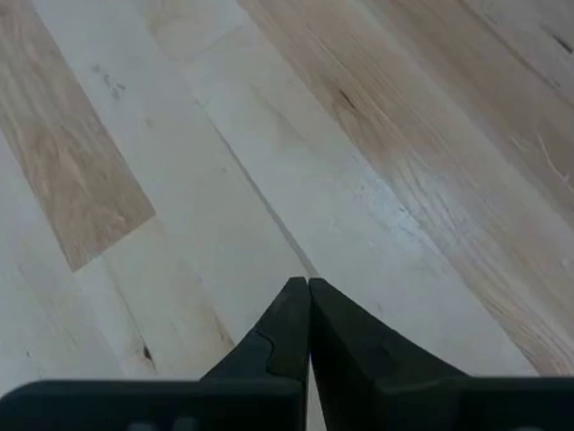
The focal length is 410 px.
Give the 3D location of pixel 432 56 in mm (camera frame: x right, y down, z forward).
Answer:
(62, -68, 181)

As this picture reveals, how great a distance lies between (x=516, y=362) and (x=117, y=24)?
233 mm

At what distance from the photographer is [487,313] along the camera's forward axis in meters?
0.156

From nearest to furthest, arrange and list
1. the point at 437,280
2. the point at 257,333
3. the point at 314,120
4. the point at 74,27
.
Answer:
the point at 257,333 → the point at 437,280 → the point at 314,120 → the point at 74,27

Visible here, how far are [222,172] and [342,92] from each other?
0.063 metres

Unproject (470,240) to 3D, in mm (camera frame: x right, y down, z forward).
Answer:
(71, 10, 162)

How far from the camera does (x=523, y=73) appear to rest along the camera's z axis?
6.88 inches

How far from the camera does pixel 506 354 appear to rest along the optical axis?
0.152 m

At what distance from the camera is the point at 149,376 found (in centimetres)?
16.5

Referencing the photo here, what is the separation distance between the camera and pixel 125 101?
0.644ft

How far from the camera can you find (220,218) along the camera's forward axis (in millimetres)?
177

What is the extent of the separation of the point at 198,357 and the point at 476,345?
0.349 ft

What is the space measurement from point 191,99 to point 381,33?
9.1 centimetres

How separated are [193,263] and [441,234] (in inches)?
3.98

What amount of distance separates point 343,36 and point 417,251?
0.333 feet

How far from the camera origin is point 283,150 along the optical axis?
18.0 cm

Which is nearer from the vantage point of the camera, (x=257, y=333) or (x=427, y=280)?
(x=257, y=333)

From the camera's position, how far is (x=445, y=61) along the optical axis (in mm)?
180

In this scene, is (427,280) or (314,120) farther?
(314,120)

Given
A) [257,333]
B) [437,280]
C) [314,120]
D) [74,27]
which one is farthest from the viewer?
[74,27]

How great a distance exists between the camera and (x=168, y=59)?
0.198m

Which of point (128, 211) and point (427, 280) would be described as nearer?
point (427, 280)

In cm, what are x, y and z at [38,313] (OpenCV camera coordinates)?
(-11.1, 4.4, 17.7)
